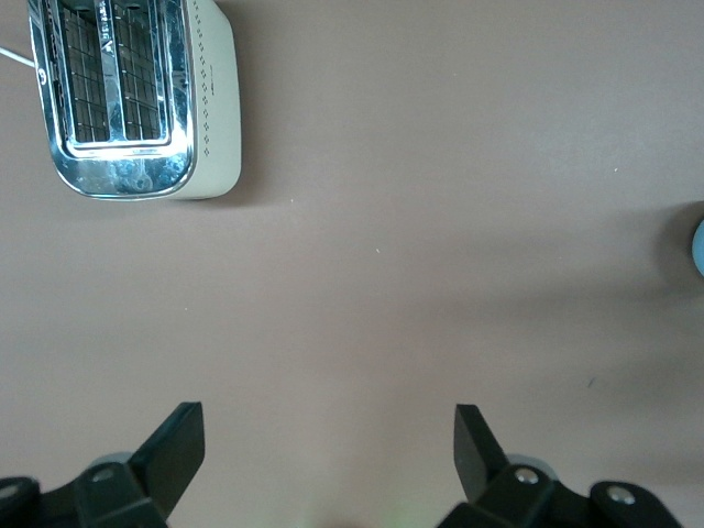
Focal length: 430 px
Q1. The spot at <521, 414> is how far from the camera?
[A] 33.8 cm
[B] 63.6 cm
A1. B

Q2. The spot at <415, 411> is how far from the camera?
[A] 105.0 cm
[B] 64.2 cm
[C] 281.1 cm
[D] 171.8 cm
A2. B

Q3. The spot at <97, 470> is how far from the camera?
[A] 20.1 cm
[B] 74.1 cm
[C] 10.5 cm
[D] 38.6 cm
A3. C

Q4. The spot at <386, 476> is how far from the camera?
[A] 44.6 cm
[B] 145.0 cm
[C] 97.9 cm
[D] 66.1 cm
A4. D

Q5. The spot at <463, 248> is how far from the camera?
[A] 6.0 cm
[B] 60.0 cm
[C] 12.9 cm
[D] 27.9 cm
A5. B

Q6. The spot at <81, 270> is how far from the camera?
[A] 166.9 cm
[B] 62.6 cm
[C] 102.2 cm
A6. B

